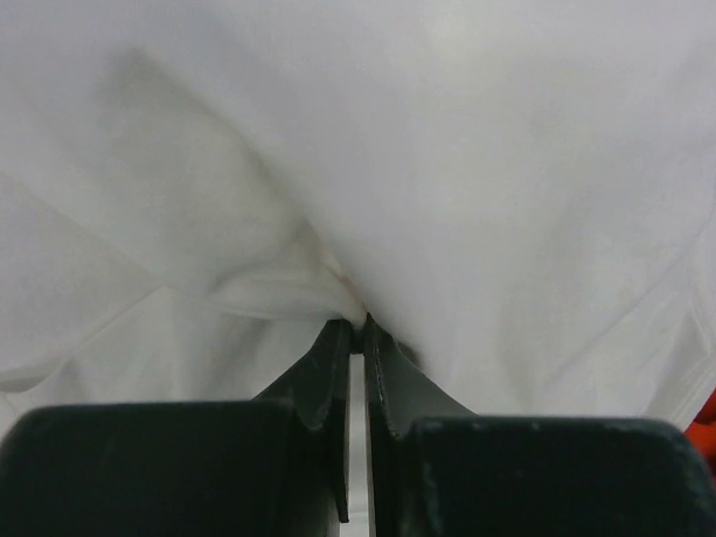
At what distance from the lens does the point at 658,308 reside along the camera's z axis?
0.187 metres

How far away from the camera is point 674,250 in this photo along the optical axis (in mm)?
169

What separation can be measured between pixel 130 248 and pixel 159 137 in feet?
0.107

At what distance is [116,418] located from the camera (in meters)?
0.033

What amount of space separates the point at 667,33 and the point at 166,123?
153 mm

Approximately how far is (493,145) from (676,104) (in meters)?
0.065

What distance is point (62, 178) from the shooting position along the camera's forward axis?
119 millimetres

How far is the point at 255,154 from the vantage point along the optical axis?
125 millimetres

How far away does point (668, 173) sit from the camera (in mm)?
159

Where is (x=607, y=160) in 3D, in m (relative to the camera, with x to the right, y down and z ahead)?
(0.086, -0.037, 0.156)

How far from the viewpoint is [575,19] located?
0.445ft

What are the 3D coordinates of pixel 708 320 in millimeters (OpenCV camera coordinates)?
(153, 23, 196)

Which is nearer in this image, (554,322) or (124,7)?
(124,7)

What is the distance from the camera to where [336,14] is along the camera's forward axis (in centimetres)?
11.9

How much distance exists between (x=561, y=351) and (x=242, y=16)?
0.151 metres

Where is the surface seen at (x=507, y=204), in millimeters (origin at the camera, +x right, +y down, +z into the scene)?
(50, -21, 153)

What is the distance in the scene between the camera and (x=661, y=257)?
169mm

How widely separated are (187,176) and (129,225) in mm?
22

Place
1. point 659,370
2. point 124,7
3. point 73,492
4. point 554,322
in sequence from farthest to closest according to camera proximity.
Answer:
point 659,370
point 554,322
point 124,7
point 73,492

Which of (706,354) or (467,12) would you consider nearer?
(467,12)

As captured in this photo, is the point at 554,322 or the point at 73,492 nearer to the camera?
the point at 73,492

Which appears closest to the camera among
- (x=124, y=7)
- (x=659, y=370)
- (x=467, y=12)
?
(x=124, y=7)

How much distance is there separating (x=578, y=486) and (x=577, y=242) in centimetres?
14.8
